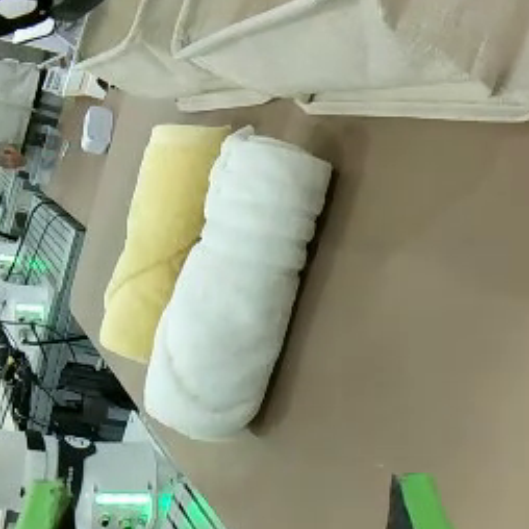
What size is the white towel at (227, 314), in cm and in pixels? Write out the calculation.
Actual size ≈ 20.4 cm
Edge pixels: (186, 433), (286, 144)
Size in pixels = √((286 - 186)² + (433 - 144)²) = 306 px
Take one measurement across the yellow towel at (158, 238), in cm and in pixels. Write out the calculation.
Actual size ≈ 20.8 cm
Edge pixels: (124, 354), (191, 127)
Size in pixels = √((191 - 124)² + (354 - 127)²) = 237 px
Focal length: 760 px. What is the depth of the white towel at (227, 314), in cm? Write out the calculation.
Distance from the camera = focal length × actual size / size in pixels = 760 × 20.4 / 306 = 50.7 cm
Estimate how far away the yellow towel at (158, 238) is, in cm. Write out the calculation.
Distance from the camera = focal length × actual size / size in pixels = 760 × 20.8 / 237 = 66.7 cm
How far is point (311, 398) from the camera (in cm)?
48.6
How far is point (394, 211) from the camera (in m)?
0.444
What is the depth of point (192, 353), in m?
0.496
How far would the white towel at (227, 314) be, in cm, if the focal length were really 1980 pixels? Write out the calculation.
Distance from the camera = focal length × actual size / size in pixels = 1980 × 20.4 / 306 = 132.0 cm
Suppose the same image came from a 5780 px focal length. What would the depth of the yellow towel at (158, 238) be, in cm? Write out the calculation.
Distance from the camera = focal length × actual size / size in pixels = 5780 × 20.8 / 237 = 507.3 cm
